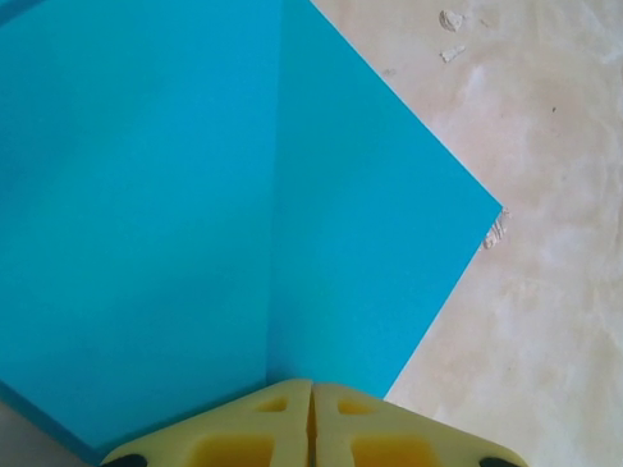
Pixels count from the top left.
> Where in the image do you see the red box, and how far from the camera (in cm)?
I can't see the red box here.
> Taking point <96, 62> as the reference, how far behind it is point <560, 236> in depth?
6.6 cm
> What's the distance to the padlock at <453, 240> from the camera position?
I can't tell, because I don't see any padlock.
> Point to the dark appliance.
I can't tell, because I don't see any dark appliance.
> What's the distance to point <354, 443> from the camera position?
6.9 cm
> How far is the paper at <138, 168> from me, looking through this camera?
8.2 cm
